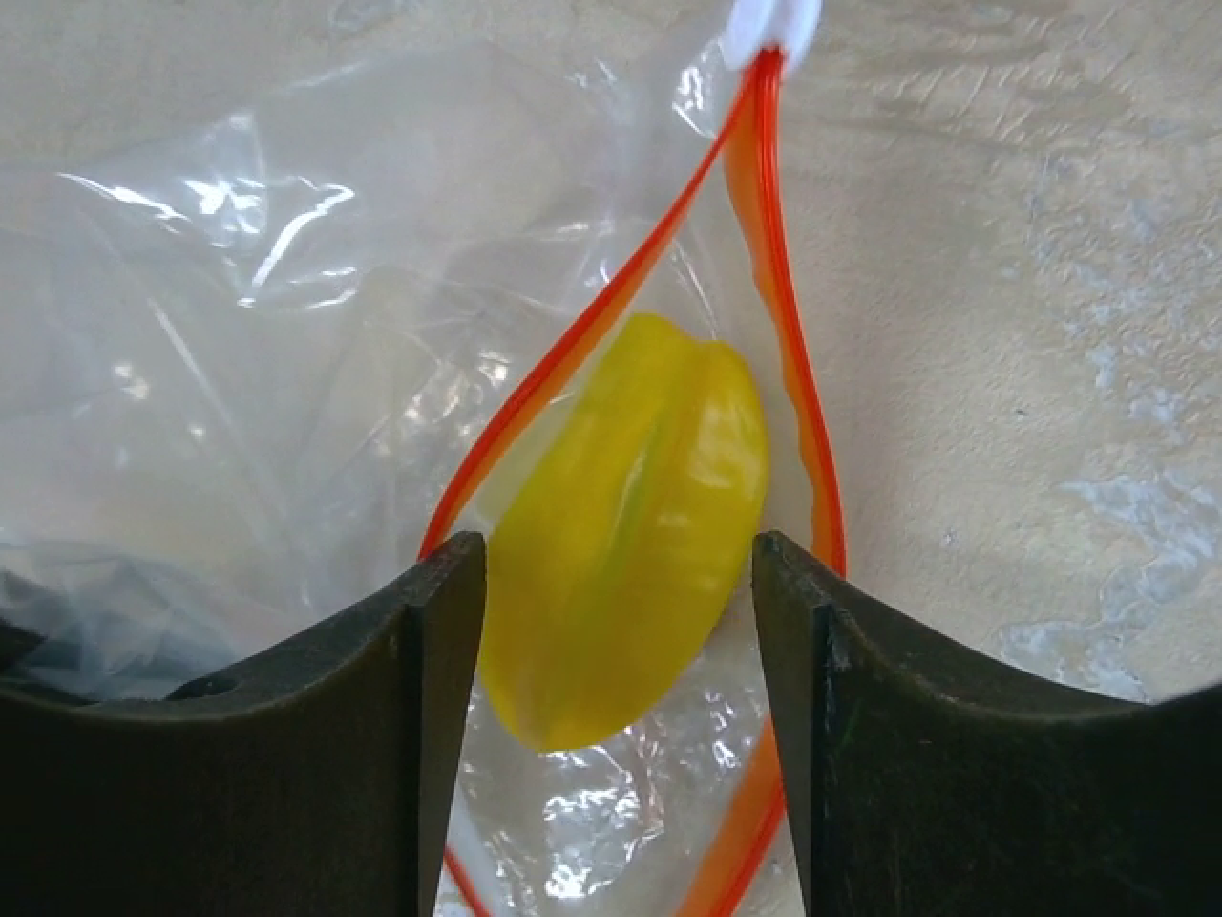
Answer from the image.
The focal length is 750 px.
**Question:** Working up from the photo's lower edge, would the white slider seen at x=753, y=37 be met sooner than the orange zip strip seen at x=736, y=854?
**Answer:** no

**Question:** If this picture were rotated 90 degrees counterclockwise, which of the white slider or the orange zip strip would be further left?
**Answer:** the white slider

